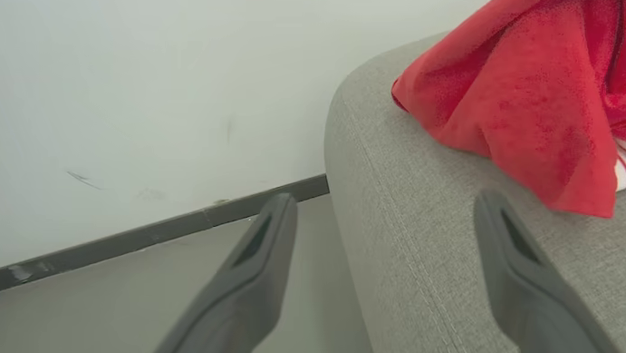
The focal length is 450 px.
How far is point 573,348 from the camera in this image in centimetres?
6.4

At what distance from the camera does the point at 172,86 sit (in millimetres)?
757

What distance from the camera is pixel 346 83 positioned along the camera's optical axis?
1.589 feet

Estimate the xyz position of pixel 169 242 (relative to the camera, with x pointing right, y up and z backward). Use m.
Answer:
(-0.277, -0.130, -0.904)

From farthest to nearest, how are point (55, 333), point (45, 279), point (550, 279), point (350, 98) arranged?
point (45, 279) → point (55, 333) → point (350, 98) → point (550, 279)

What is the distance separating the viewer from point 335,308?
0.67m

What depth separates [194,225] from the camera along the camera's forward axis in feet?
2.99

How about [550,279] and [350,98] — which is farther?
[350,98]

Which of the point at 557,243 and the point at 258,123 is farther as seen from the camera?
the point at 258,123

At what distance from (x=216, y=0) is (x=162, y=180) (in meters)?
0.34

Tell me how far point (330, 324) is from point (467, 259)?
1.463 feet

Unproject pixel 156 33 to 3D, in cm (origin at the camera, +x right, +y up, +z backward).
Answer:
(-23.4, 21.5, -70.8)

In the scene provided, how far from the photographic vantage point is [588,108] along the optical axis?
0.594 feet

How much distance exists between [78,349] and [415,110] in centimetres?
70.1

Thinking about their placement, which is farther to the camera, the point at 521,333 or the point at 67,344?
the point at 67,344

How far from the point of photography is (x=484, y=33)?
236 mm

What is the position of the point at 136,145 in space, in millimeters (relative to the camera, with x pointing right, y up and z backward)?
(-301, 52, -807)

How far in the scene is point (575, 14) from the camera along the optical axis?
0.635 feet

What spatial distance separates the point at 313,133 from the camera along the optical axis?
2.768ft

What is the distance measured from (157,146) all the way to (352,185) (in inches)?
20.80

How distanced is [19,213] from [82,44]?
353 mm

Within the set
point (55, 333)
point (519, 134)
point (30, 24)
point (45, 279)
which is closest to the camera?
point (519, 134)

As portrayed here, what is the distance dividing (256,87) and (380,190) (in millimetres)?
492
